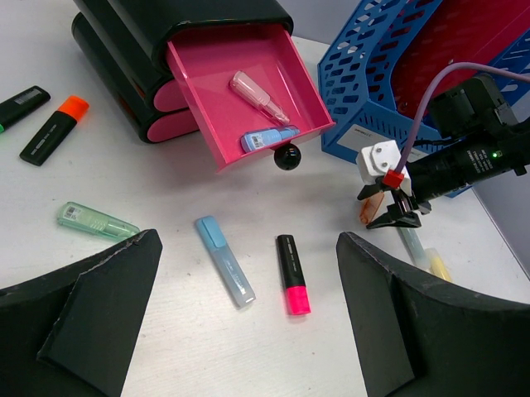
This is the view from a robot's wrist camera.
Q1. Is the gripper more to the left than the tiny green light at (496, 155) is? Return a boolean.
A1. True

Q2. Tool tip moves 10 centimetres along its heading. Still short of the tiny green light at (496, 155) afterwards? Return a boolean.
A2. True

